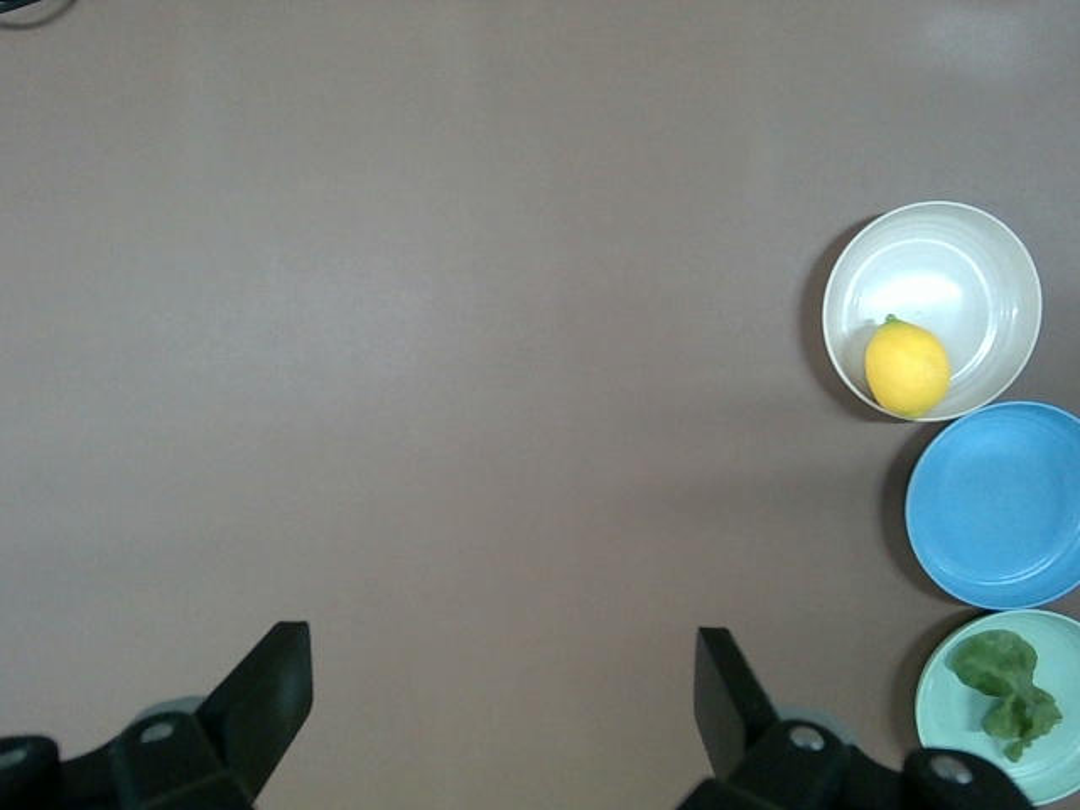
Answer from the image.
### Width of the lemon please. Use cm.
around 7.5cm

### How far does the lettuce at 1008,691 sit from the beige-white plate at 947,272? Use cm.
around 39.8cm

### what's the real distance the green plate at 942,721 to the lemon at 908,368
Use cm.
around 35.7cm

